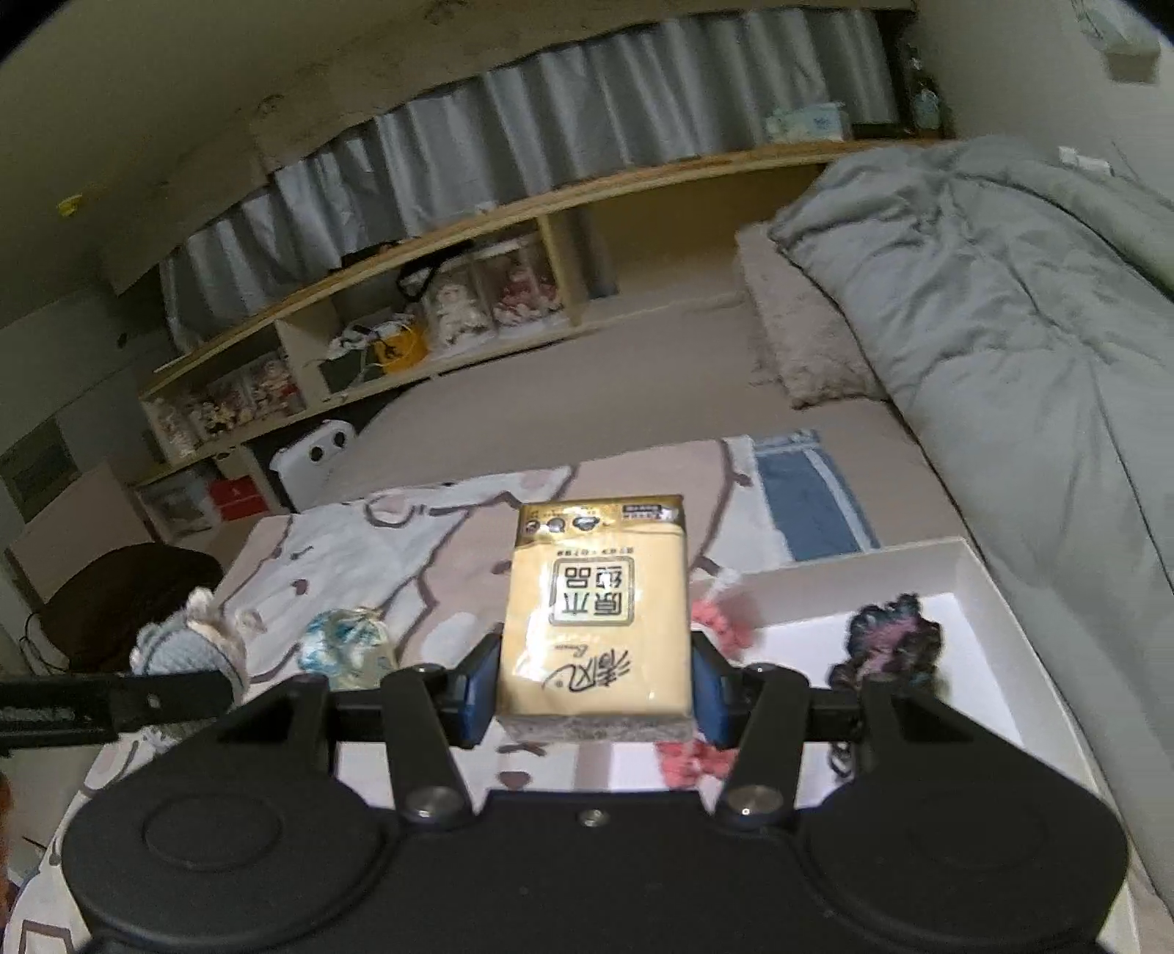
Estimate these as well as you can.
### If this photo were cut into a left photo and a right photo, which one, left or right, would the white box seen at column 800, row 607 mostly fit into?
right

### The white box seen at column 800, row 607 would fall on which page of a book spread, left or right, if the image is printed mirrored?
left

